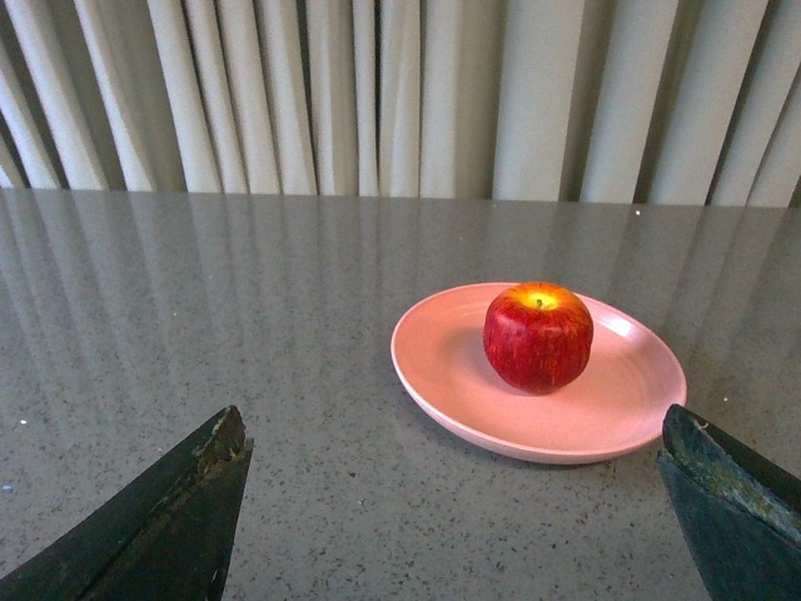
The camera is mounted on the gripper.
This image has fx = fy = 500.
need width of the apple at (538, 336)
around 7 cm
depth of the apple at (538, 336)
around 30 cm
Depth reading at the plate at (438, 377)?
around 35 cm
